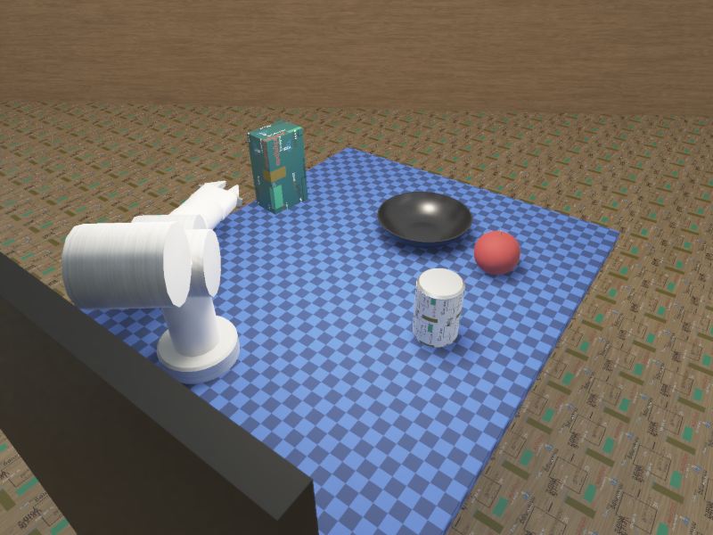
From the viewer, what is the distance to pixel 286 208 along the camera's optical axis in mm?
1155

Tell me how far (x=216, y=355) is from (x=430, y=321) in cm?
32.7

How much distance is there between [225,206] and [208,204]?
0.157 feet

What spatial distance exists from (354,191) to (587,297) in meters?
1.370

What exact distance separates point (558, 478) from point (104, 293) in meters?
1.429

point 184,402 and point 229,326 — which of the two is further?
point 229,326

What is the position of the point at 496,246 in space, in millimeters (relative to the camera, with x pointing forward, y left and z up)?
(917, -252, 38)

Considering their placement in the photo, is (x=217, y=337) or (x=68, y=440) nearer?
(x=68, y=440)

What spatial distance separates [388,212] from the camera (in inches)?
42.94

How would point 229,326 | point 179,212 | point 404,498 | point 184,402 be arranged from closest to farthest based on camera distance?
1. point 184,402
2. point 404,498
3. point 229,326
4. point 179,212

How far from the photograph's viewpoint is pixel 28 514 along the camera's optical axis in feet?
4.676

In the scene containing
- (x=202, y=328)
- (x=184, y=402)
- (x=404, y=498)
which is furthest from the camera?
(x=202, y=328)

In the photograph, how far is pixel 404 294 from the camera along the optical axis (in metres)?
0.922

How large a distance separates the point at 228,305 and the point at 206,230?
0.246 m

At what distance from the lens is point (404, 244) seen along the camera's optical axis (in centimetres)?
104.5

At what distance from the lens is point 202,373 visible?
74.9cm

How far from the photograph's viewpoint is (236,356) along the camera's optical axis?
31.25 inches

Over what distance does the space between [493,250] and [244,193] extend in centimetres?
214.6

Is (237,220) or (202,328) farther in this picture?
(237,220)

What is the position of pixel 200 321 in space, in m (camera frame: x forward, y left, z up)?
(0.729, 0.222, -0.077)

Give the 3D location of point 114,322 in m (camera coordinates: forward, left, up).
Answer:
(0.870, 0.413, -0.094)

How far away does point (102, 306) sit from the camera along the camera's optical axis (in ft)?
1.747

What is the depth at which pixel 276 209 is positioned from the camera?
113.4 centimetres
